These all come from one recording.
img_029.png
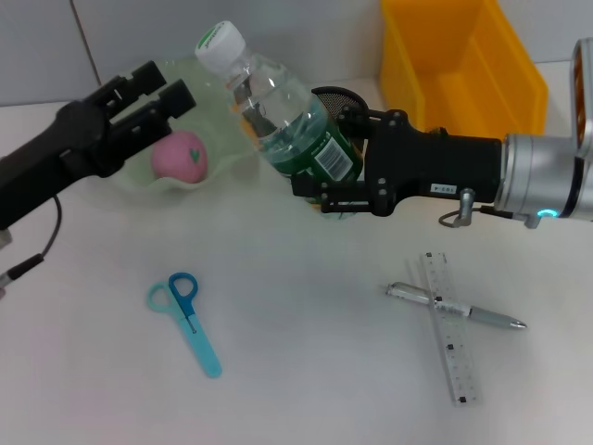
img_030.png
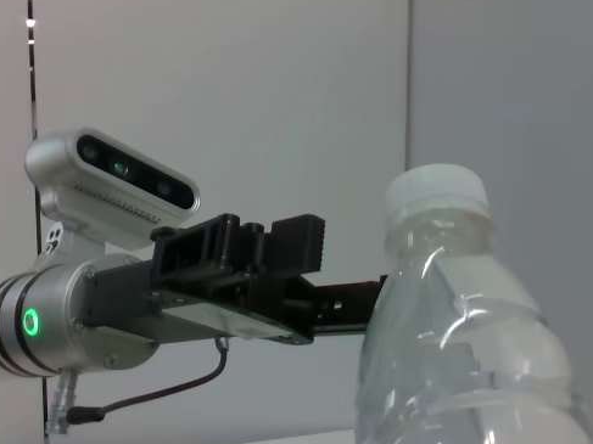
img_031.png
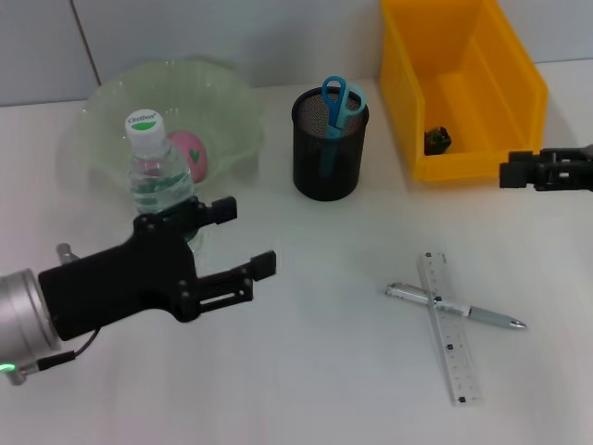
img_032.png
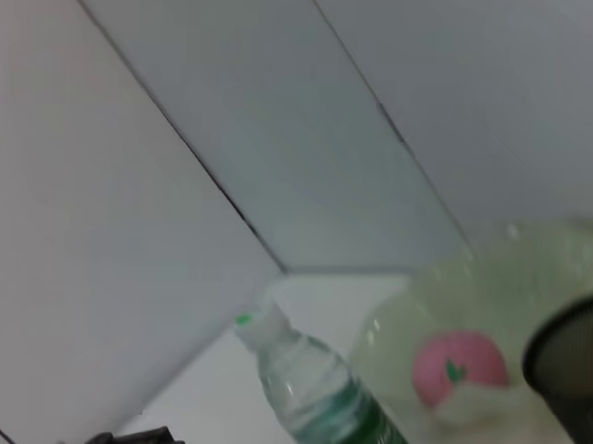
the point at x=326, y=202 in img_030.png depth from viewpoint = 33.6in.
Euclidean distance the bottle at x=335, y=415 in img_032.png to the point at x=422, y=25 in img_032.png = 11.8in.
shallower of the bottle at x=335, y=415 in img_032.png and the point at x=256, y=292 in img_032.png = The bottle at x=335, y=415 in img_032.png.
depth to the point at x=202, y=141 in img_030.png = 31.8in.
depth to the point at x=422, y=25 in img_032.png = 22.2in.
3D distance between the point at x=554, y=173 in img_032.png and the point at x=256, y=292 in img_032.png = 21.1in.
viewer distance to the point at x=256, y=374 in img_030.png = 32.7in.
